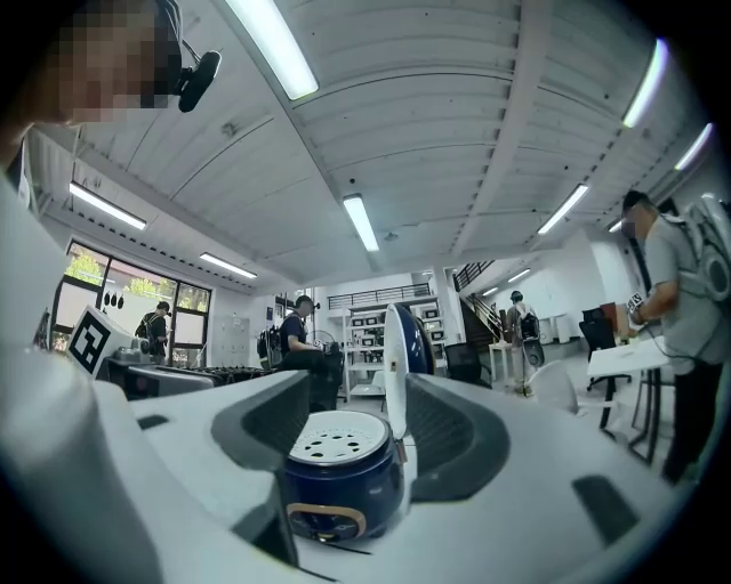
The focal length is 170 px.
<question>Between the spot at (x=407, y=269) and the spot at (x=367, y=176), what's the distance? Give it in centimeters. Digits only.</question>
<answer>238.1</answer>
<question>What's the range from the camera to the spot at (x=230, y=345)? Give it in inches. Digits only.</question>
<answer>138.2</answer>
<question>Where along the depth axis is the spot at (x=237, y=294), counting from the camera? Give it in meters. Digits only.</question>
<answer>4.086</answer>
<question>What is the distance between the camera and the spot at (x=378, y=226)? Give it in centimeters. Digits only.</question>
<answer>254.9</answer>
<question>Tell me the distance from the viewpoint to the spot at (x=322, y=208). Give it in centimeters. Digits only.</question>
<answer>206.3</answer>
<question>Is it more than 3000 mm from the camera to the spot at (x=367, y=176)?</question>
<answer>no</answer>
